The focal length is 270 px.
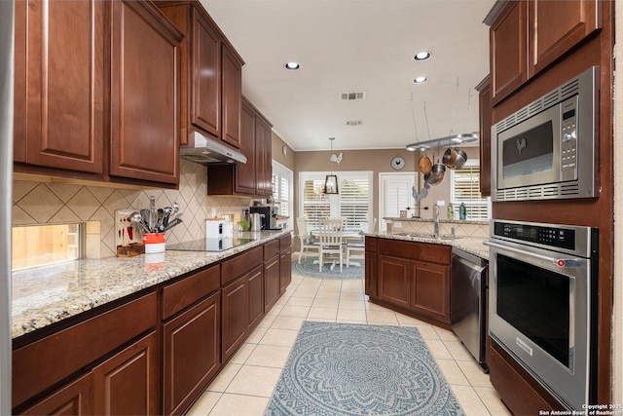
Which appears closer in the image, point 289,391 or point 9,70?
point 9,70

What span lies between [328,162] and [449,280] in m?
4.65

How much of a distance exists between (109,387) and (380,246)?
2.81 m

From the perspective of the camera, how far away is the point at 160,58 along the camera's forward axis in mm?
1688

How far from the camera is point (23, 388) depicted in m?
0.76

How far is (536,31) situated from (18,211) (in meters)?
2.62

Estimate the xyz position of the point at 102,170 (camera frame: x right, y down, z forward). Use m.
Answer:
(-1.02, -0.19, 1.35)

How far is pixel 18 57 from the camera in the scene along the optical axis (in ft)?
3.17

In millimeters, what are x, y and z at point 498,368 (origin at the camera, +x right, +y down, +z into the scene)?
(1126, 965, 1650)

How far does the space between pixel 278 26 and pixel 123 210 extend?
178cm

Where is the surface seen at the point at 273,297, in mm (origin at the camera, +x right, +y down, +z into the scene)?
(-436, 1016, 3117)

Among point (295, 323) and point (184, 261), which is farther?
point (295, 323)

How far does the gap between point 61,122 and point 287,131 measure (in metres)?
4.27

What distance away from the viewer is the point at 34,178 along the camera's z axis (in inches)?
47.3

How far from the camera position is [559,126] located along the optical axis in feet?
3.80

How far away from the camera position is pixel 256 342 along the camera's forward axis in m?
2.46

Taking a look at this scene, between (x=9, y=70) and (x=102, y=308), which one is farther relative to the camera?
(x=102, y=308)

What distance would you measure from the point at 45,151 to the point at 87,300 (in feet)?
1.99

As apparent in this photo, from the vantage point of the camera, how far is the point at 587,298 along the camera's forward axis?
40.4 inches

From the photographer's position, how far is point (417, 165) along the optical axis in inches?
255

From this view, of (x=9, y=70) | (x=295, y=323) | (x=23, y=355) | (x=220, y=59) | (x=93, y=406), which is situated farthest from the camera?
(x=295, y=323)

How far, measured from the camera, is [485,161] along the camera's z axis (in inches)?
103

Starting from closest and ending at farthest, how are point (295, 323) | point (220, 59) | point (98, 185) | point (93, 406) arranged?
point (93, 406) < point (98, 185) < point (220, 59) < point (295, 323)
